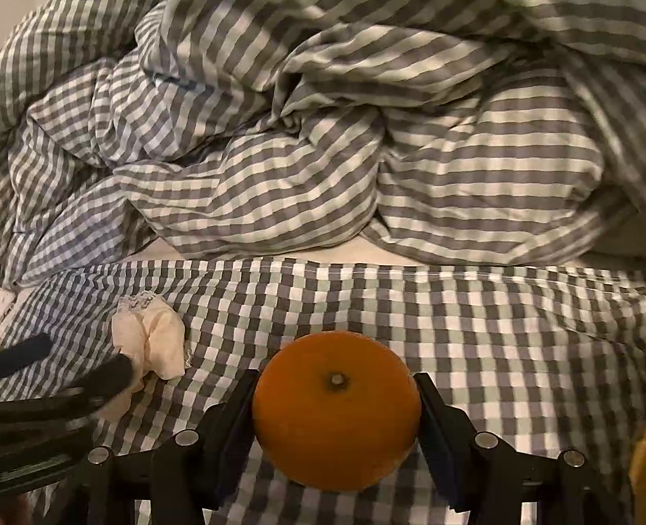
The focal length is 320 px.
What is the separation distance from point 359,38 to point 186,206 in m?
0.200

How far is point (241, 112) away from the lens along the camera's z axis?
235 millimetres

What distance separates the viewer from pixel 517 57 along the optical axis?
0.162m

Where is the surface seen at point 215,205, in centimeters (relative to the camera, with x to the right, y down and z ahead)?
(-9.3, -5.1, 26.3)

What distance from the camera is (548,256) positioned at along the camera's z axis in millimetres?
196

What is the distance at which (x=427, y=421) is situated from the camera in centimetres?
8.6

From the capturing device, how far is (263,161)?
0.247 meters

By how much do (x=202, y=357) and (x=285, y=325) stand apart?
6.6cm

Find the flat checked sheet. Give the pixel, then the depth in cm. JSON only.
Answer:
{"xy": [518, 351], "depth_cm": 16.9}

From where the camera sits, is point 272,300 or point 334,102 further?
point 272,300

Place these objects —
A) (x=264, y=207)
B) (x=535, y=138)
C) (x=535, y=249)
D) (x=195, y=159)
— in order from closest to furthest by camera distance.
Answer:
(x=535, y=138) < (x=535, y=249) < (x=264, y=207) < (x=195, y=159)

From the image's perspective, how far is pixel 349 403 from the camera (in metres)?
0.082

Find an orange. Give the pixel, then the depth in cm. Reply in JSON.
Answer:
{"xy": [336, 410], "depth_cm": 8.0}

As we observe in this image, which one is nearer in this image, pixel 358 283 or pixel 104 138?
pixel 358 283

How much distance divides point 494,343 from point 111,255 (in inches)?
15.26

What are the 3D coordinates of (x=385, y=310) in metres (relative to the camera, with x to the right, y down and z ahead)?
(0.042, 0.032, 0.211)

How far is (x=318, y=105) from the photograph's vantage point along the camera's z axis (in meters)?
0.205

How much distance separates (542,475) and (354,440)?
53 mm

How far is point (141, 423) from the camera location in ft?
0.563
